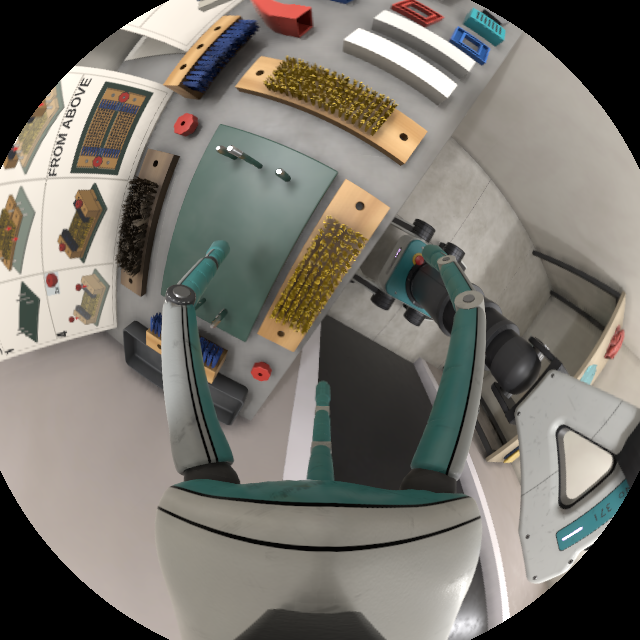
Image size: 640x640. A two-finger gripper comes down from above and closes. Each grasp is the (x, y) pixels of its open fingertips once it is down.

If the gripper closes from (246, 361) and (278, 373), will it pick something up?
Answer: Yes

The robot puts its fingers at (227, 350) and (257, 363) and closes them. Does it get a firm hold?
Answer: No

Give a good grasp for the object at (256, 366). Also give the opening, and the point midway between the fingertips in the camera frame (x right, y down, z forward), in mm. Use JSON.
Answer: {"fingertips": [[247, 361], [277, 373]], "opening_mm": 49, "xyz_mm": [-86, 71, 306]}

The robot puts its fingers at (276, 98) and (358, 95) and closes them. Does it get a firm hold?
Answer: No

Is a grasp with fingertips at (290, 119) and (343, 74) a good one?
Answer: Yes

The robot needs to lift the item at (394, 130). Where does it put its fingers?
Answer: [[327, 135], [369, 87]]

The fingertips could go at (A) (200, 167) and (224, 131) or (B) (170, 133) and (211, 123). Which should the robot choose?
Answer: B

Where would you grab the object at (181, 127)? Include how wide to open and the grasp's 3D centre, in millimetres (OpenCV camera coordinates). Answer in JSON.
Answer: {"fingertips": [[178, 143], [201, 110]], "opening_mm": 50, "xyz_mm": [-155, -230, 144]}

